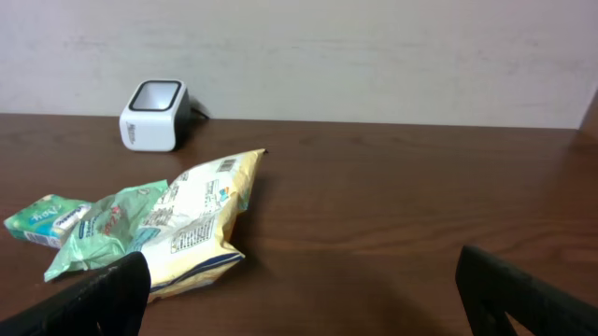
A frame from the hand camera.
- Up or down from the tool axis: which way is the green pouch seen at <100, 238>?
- down
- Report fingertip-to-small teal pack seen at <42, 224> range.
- 33.5 centimeters
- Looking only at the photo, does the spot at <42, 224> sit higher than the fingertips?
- yes
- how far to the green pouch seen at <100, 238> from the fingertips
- 25.8 centimeters
